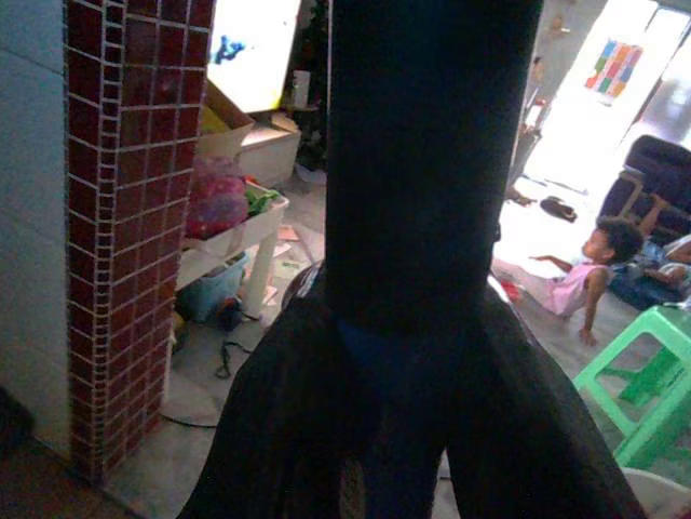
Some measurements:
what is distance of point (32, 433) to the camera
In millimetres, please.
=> 884
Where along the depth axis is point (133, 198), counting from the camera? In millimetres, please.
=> 603
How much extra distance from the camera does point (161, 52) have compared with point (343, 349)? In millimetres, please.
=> 471
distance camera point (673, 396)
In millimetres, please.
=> 1175
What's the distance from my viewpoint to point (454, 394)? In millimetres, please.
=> 72
